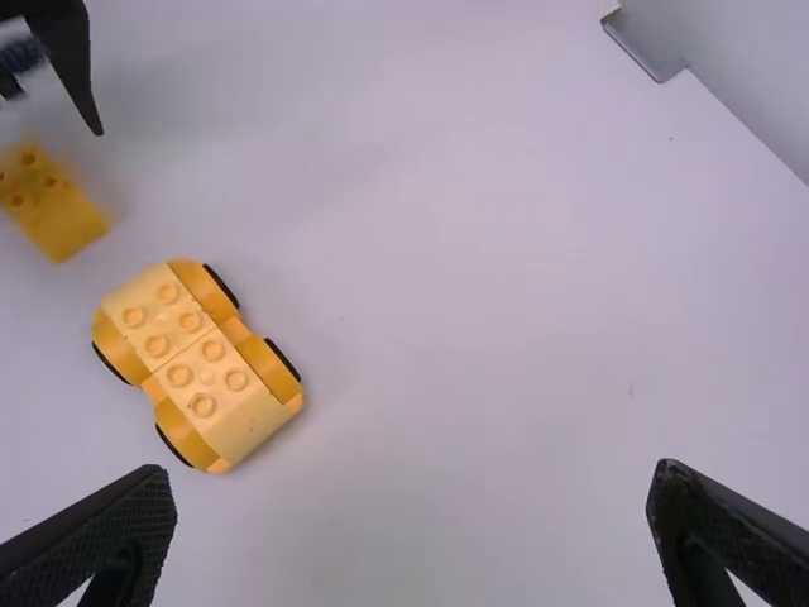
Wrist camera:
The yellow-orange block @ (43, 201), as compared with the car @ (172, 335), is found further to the left in the image.
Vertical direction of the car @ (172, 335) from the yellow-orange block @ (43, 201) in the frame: down
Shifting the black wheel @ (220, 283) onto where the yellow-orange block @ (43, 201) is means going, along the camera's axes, 8.3 cm to the left, 3.9 cm up and 0.5 cm back.
